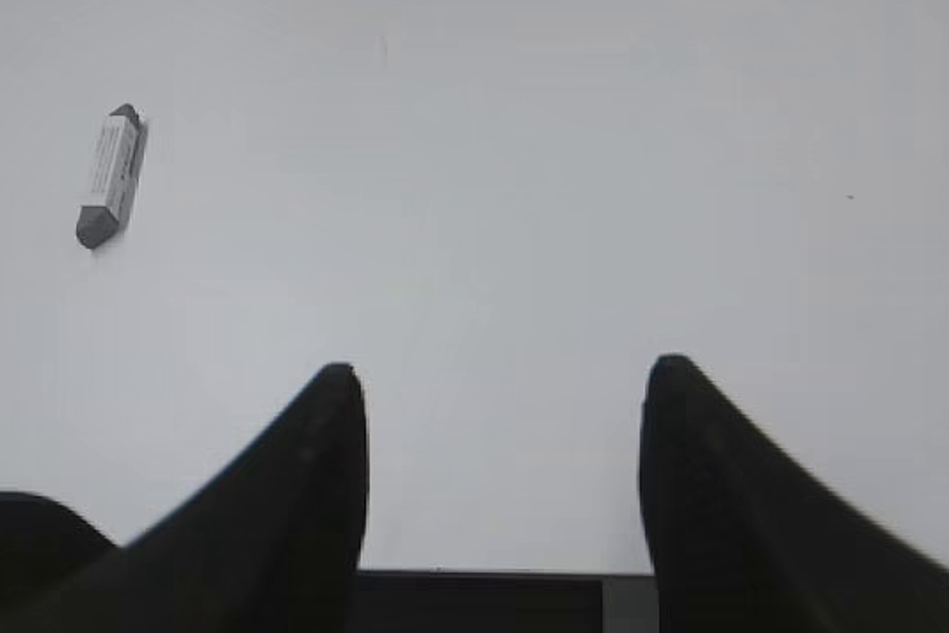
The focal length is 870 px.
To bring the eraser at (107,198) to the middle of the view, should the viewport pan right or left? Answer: left
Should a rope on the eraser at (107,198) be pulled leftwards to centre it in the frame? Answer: no
